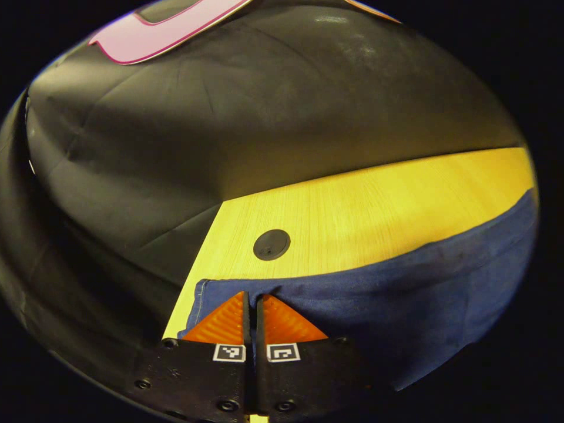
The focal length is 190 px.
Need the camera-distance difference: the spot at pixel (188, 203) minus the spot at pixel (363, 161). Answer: 8.6 cm.
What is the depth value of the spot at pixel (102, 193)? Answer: 28.5 cm.
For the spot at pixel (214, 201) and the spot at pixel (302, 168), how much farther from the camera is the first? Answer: 7.2 cm.
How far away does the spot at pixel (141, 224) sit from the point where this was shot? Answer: 37.0 cm.
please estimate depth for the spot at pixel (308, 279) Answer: 17.7 cm.
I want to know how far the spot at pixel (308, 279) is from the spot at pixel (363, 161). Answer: 22.5 cm.
